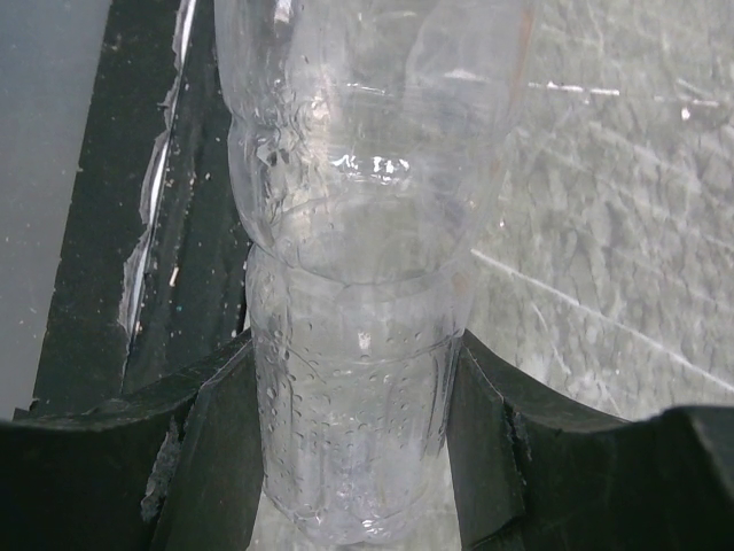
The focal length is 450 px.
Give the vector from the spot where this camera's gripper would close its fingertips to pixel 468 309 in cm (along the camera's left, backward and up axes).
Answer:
(-6.0, -11.8, -0.3)

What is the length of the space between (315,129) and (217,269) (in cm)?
19.7

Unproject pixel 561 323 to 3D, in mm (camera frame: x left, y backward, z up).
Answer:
(-110, -265, -29)

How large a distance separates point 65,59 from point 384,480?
0.326 m

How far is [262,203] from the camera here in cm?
10.0

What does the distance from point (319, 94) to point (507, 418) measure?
0.072m

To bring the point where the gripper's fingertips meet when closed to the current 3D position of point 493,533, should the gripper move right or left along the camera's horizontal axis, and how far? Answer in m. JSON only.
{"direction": "right", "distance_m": 0.027}

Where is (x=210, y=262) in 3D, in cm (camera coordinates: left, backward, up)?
(10.0, -27.3, 0.7)

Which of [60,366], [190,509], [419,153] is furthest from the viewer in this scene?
[60,366]

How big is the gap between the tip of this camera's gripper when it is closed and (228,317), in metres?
0.146

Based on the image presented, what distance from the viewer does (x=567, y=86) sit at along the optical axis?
28.4 centimetres

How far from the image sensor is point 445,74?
0.315 feet

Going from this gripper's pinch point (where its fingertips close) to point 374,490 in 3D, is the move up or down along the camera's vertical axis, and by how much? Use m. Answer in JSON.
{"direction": "down", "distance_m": 0.045}

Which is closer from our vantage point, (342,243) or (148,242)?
(342,243)

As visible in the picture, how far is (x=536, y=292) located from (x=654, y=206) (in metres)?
0.091

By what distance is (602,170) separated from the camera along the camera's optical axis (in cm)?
27.6

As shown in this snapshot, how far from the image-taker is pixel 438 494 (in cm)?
25.4

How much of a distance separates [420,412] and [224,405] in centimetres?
5.4

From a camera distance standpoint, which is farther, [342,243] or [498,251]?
[498,251]

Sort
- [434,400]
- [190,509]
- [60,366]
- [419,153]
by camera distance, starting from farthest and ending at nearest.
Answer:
[60,366], [434,400], [419,153], [190,509]

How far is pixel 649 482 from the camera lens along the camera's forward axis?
0.039 m

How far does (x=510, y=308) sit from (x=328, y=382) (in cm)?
17.9

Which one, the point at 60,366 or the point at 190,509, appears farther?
the point at 60,366

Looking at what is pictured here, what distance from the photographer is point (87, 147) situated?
0.281m

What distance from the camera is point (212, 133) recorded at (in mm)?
283

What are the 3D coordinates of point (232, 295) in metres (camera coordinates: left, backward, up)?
(0.086, -0.271, -0.013)

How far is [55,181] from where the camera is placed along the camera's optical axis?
10.98 inches
